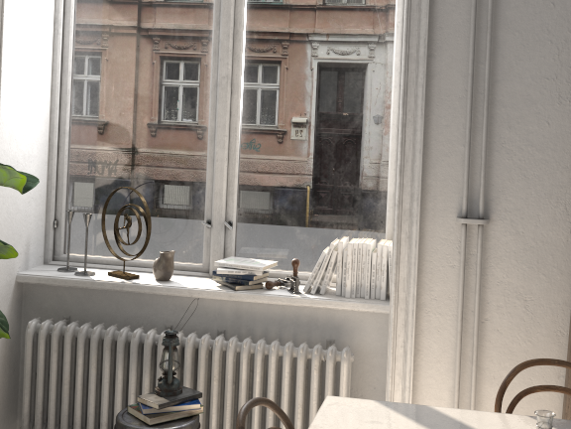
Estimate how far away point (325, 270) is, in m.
3.970
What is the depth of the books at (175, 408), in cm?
356.0
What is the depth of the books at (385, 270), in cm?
397.5
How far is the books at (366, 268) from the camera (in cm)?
401.0
